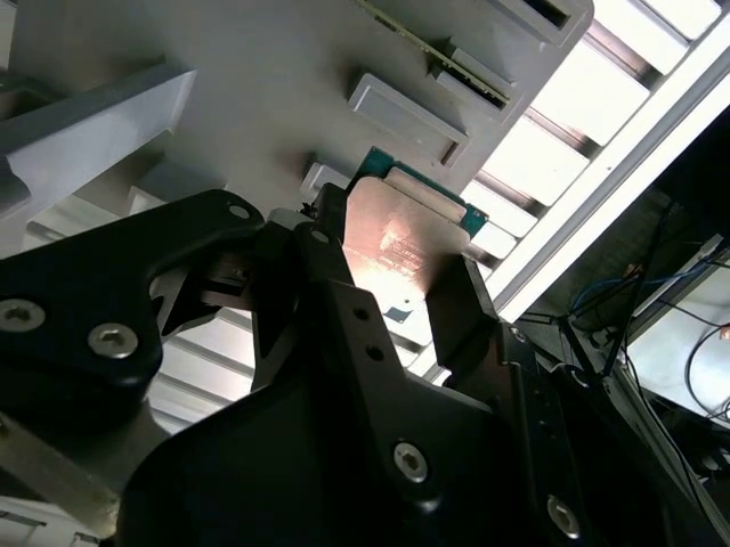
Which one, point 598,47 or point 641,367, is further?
point 641,367

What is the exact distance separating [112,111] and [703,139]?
1.240 metres

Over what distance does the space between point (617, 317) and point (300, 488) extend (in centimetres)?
140.9

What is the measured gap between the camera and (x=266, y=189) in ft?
0.783

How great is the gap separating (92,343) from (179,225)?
0.036 m

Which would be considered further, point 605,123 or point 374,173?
point 605,123

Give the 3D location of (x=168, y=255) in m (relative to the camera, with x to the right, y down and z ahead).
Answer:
(-0.036, -0.003, 0.084)

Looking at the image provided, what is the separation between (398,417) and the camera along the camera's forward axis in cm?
6.8

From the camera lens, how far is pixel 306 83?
21.0 cm

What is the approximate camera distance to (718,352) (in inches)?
48.41

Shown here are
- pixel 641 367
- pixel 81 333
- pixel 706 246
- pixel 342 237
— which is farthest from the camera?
pixel 641 367

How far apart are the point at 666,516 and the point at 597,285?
132.4cm

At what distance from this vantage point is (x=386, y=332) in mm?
86

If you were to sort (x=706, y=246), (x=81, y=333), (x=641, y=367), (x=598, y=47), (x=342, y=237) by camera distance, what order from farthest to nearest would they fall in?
(x=641, y=367) → (x=706, y=246) → (x=598, y=47) → (x=342, y=237) → (x=81, y=333)

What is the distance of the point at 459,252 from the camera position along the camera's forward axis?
0.148 metres

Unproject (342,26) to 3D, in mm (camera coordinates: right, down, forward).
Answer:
(-9, -107, 197)

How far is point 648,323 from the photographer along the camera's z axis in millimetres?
1178

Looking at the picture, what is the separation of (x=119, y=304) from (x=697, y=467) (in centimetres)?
212.3

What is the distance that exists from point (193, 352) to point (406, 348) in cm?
14.8

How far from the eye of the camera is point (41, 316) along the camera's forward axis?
0.062m

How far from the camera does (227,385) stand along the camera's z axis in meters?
0.328

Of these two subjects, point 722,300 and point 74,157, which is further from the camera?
point 722,300

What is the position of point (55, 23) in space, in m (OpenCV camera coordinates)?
(-0.137, -0.111, 0.199)
